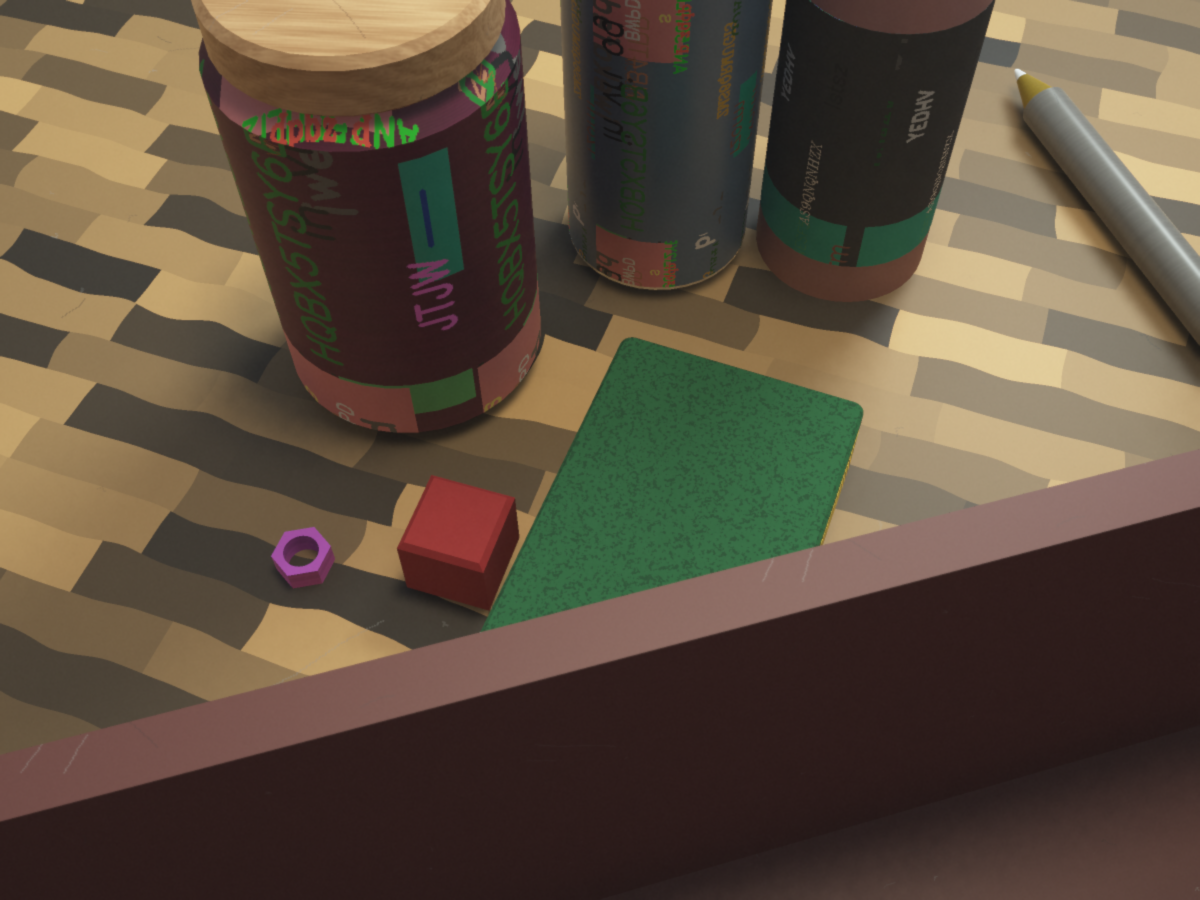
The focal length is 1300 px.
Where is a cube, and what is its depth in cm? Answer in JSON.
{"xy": [459, 542], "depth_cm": 30.8}
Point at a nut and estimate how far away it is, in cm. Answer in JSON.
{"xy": [296, 545], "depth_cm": 32.9}
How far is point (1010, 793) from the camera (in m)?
0.292
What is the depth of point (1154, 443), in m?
0.349
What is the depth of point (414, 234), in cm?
28.6
